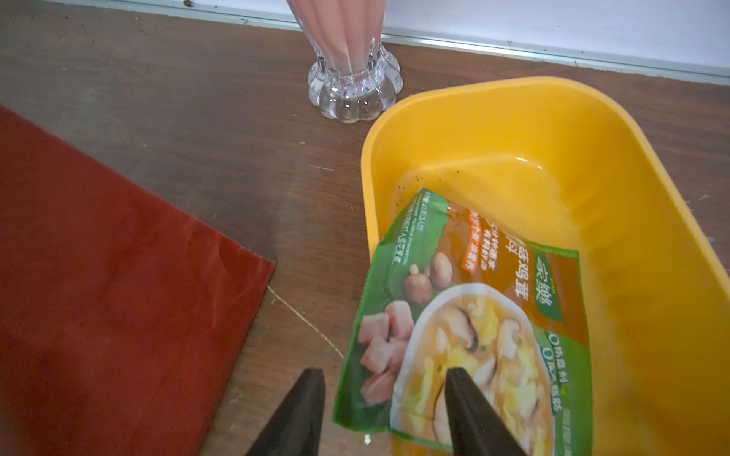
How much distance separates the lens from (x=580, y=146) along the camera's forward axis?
0.608 feet

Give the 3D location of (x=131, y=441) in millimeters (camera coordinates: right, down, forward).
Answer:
(-115, 93, 120)

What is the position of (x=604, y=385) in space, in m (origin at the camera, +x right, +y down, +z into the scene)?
(0.146, 0.093, 0.162)

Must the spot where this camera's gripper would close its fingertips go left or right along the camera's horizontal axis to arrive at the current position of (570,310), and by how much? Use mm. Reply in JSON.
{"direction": "right", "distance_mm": 116}

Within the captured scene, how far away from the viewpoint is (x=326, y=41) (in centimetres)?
19.1

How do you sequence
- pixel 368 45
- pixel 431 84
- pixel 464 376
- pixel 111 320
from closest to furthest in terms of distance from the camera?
pixel 464 376
pixel 111 320
pixel 368 45
pixel 431 84

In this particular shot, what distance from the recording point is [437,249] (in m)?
0.130

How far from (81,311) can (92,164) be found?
0.051 metres

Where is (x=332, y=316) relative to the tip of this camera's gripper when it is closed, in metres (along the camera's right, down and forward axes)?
(-0.031, 0.008, 0.089)

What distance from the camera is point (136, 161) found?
0.793 ft

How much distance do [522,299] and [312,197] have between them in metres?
0.169

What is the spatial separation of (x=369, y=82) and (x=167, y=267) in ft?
0.672

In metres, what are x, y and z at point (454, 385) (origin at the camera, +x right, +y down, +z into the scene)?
(0.023, 0.043, 0.075)

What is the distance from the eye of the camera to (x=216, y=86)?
10.93 inches

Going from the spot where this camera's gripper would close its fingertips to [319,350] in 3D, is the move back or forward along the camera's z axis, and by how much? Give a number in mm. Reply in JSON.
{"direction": "forward", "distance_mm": 82}

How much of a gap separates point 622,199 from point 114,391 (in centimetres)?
28.6

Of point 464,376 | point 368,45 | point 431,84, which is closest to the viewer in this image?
point 464,376

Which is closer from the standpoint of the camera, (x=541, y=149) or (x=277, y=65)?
(x=541, y=149)

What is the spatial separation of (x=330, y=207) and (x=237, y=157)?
0.106 meters

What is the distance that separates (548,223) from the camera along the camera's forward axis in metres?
0.201

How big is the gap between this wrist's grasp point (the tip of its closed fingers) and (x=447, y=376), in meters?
0.027

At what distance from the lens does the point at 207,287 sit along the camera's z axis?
144 mm

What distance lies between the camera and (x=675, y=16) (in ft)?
0.791

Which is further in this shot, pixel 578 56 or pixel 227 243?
pixel 578 56

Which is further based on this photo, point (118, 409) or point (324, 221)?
point (324, 221)

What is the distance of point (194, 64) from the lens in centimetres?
29.3

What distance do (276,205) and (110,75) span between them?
0.882ft
